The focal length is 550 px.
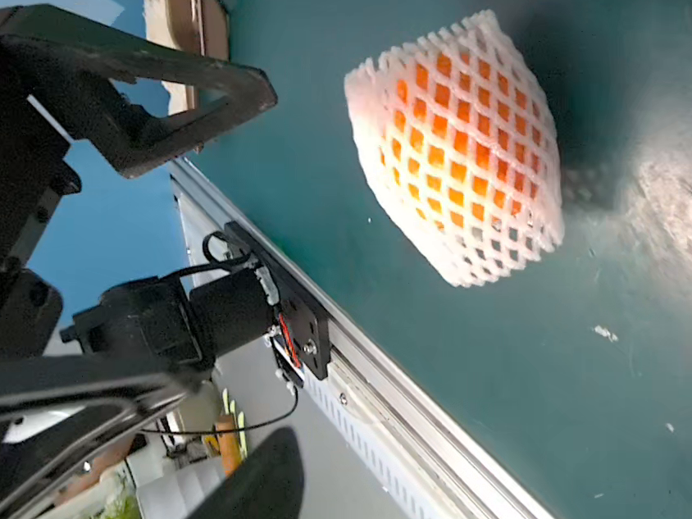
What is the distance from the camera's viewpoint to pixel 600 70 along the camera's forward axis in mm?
188

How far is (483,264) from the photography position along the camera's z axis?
0.700 feet

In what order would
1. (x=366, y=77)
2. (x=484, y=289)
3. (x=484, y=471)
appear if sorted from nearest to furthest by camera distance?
1. (x=366, y=77)
2. (x=484, y=289)
3. (x=484, y=471)

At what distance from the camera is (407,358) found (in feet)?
1.320

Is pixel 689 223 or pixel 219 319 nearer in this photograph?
pixel 689 223

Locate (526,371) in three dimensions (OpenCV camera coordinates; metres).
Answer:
(0.095, 0.056, 0.290)

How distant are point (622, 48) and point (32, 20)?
0.202 meters

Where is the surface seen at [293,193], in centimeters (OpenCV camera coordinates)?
(-3.9, -5.3, 49.2)

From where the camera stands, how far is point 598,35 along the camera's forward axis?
0.602 ft

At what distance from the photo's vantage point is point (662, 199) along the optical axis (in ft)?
0.598

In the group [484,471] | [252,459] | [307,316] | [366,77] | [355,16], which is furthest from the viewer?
[307,316]

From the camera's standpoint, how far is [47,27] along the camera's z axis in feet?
0.700

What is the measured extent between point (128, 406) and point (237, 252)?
0.472 meters

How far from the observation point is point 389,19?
0.296 meters

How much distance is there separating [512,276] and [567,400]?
0.063 metres

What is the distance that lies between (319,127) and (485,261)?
0.233m

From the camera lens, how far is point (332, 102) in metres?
0.383

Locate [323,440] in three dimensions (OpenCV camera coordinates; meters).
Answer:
(-0.012, 0.161, 0.612)

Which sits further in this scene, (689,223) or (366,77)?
(366,77)

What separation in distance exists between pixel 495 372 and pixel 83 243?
68.3cm

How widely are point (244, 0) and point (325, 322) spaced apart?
9.99 inches

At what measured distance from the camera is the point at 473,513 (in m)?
0.392

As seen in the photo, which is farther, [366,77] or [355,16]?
[355,16]
